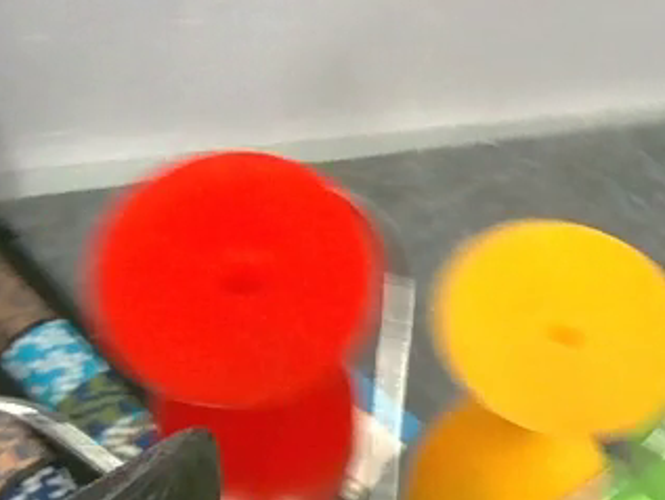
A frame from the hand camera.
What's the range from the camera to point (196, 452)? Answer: 14.0 cm.
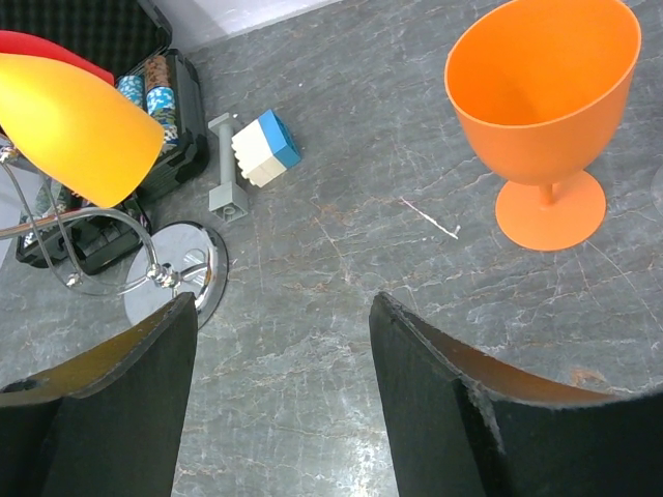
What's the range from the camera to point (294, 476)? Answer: 36.7 cm.
